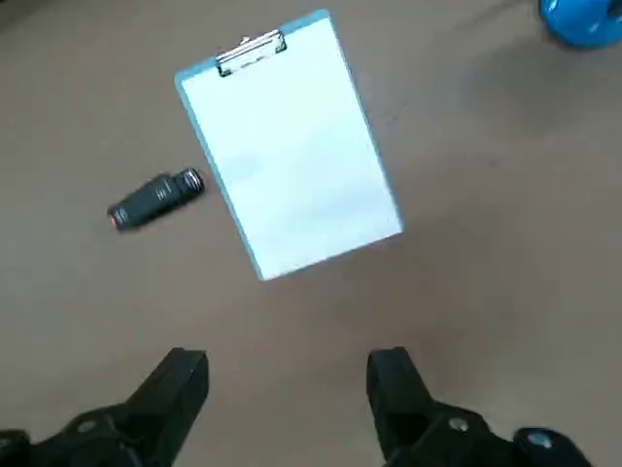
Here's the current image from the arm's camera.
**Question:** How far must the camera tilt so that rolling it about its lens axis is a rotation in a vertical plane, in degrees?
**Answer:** 78

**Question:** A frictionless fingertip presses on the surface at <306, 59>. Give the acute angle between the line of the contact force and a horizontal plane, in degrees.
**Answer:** 89

